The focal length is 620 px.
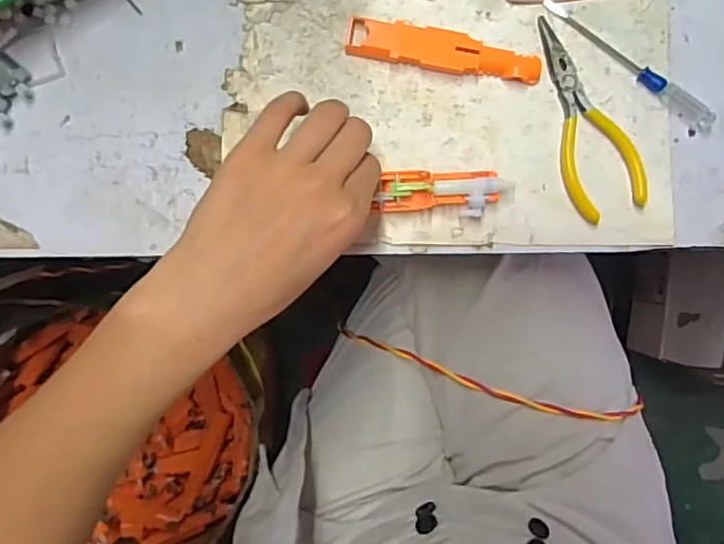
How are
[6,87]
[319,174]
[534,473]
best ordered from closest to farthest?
[319,174] < [6,87] < [534,473]

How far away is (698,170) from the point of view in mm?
370

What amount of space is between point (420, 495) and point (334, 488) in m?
0.081

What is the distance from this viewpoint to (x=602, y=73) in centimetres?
36.5

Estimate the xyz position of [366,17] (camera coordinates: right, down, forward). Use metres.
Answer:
(0.004, -0.154, 0.356)

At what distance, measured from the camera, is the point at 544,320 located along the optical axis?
1.502 ft

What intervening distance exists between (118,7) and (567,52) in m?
0.272

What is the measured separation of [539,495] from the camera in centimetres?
46.2

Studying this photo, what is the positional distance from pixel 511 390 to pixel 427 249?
15.4 cm

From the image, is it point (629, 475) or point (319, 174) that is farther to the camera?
point (629, 475)

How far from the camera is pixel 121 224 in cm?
37.0

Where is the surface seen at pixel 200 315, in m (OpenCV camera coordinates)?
(-0.068, 0.017, 0.280)

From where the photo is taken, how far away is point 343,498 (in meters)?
0.494

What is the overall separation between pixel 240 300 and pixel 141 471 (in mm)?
587

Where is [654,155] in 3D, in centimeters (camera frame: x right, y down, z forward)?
(18.6, -7.4, 36.9)

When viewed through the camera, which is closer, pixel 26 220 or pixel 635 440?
pixel 26 220

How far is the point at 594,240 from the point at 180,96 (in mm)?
266

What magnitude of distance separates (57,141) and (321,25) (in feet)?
0.550

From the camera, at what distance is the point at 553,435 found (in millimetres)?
462

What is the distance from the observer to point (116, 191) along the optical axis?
14.52 inches

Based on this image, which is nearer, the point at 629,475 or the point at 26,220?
the point at 26,220

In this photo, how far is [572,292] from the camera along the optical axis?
0.468m

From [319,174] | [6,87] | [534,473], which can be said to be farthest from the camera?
[534,473]
